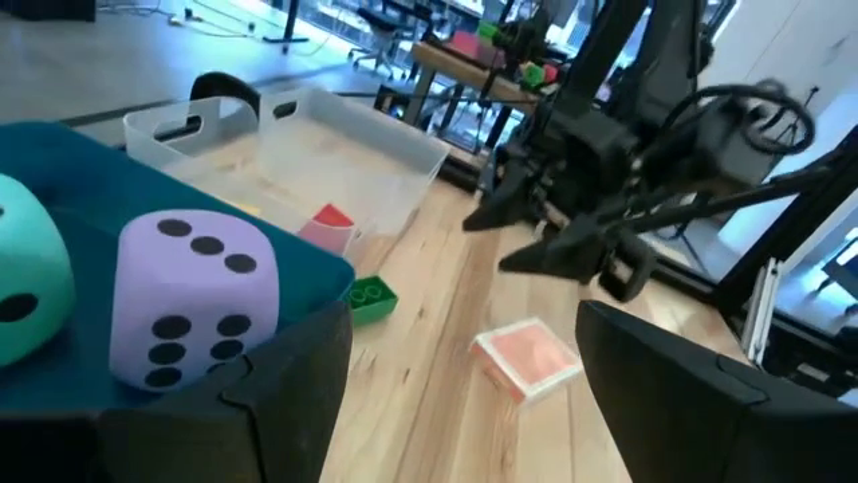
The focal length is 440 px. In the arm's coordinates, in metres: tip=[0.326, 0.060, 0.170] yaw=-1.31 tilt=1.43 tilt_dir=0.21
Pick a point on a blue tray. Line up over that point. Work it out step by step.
Blue tray: at (97, 188)
Spot straight below the gripper: below the image
Error right in the image ≈ -0.226 m
Error up in the image ≈ 0.211 m
Image right, in the arm's axes = (cos(yaw), sin(yaw)) = (cos(-1.31), sin(-1.31)) = (0.258, -0.966)
Image up, in the arm's axes = (-sin(yaw), cos(yaw)) = (0.966, 0.258)
Move = error right × image right + error up × image up = -0.226 × (0.258, -0.966) + 0.211 × (0.966, 0.258) = (0.146, 0.273) m
Target = tip + move = (0.326, 0.060) + (0.146, 0.273) = (0.472, 0.333) m
Length of the move = √(0.146² + 0.273²) = 0.310 m
Lined up already (within 0.02 m)? 0.310 ≥ 0.02, so no
